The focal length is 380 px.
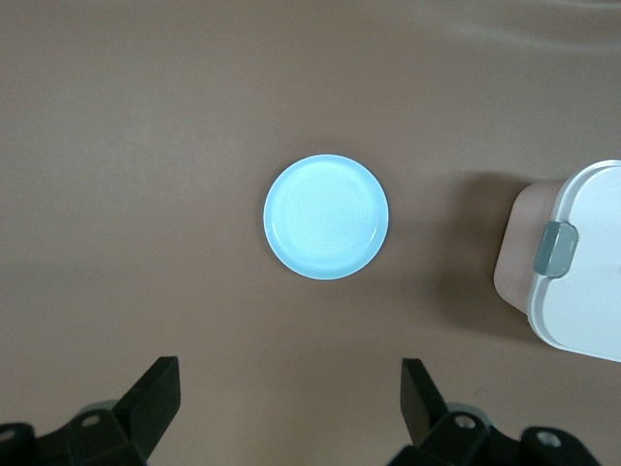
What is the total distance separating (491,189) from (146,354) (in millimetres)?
602

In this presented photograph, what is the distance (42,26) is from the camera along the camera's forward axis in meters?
0.519

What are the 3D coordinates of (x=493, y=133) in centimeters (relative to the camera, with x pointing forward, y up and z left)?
(57.8, 16.0, -27.8)

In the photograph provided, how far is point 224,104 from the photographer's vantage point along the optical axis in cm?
54.7

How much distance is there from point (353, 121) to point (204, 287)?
34.0 cm

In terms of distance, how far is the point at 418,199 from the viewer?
58.4 centimetres

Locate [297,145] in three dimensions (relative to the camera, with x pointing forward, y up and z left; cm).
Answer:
(56.2, 13.7, 2.4)

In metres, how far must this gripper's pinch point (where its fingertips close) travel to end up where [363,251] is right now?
0.425

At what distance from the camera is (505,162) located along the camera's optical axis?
58.5 cm

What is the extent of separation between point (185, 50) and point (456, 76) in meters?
0.400

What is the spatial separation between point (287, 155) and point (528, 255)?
36.3cm

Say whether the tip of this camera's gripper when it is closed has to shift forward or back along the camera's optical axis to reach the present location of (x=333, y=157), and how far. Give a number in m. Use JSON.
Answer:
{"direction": "forward", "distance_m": 0.389}

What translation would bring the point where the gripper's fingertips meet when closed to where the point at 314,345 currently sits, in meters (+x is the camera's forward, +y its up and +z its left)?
(0.439, -0.111, -0.012)

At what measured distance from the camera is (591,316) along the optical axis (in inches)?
18.02

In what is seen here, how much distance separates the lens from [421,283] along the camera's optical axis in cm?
60.1

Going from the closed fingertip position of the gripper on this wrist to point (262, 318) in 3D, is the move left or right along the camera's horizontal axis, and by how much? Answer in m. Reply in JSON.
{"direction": "left", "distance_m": 0.070}

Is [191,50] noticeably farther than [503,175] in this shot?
No

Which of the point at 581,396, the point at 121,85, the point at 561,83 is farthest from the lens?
the point at 581,396

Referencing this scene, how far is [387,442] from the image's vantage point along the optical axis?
24.93 inches

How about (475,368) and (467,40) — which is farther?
(475,368)

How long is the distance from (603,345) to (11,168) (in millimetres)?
834

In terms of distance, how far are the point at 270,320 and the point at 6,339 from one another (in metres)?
0.402

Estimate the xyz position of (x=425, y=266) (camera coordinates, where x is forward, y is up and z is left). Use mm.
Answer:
(598, -47, -178)

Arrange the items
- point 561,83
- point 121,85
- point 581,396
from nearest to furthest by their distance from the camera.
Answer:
point 121,85, point 561,83, point 581,396

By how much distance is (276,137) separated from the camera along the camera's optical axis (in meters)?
0.558

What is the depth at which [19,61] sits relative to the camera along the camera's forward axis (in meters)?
0.522
